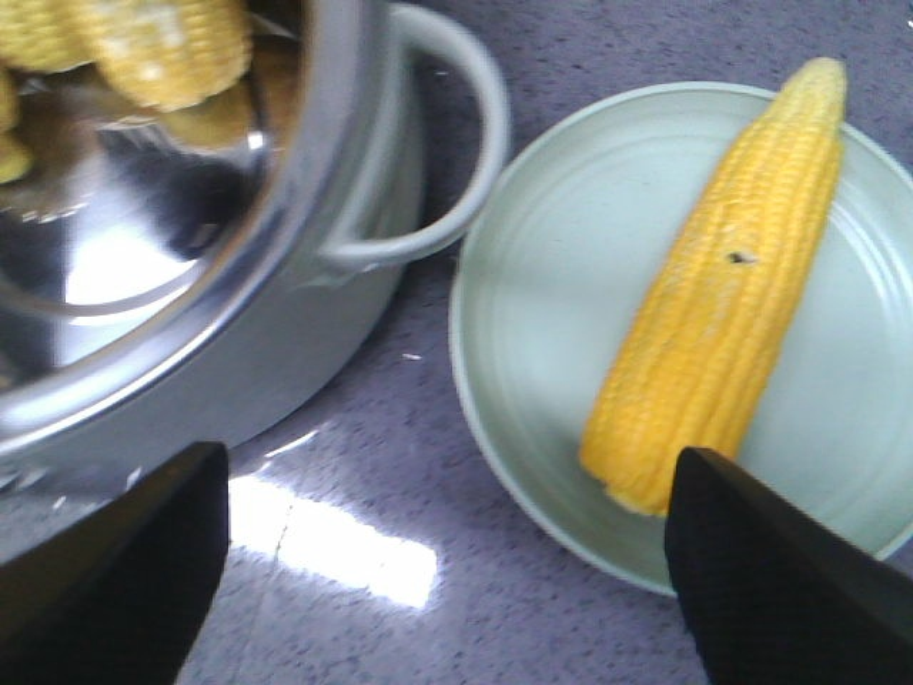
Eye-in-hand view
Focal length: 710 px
Q1. If the pot located at (217, 346) were pushed a little toward the left edge of the frame, would it get farther from the centre?
A1. Yes

Q2. Suppose a sheet of paper hides the photo's left half. Would most of the pot located at (217, 346) be hidden?
A2. Yes

